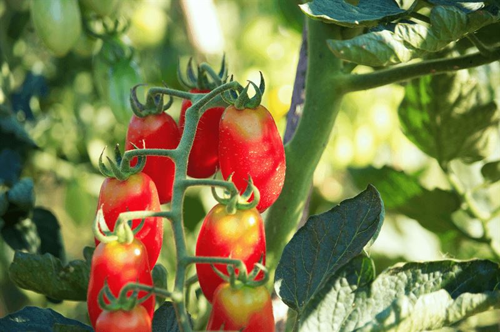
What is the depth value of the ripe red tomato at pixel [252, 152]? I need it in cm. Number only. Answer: 50
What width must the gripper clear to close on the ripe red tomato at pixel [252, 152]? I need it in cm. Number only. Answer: 3
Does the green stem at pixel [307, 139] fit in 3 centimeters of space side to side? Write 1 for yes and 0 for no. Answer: 1
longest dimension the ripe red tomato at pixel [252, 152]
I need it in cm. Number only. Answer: 5
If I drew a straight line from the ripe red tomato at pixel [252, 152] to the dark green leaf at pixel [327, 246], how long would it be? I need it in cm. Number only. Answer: 6
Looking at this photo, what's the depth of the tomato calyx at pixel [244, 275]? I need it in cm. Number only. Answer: 45
